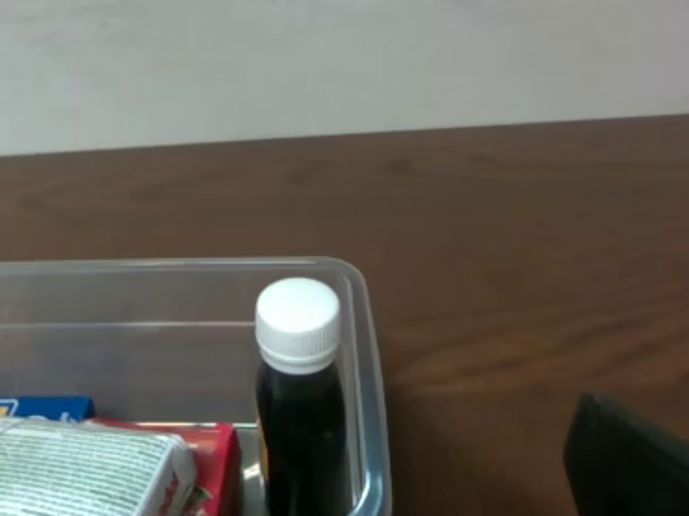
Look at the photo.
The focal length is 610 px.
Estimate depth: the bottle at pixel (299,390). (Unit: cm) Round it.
20
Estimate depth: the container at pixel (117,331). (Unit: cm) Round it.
28
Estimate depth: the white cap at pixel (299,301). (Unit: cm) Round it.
20
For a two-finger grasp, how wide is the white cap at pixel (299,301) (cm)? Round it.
3
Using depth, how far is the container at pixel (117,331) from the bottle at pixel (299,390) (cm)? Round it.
11
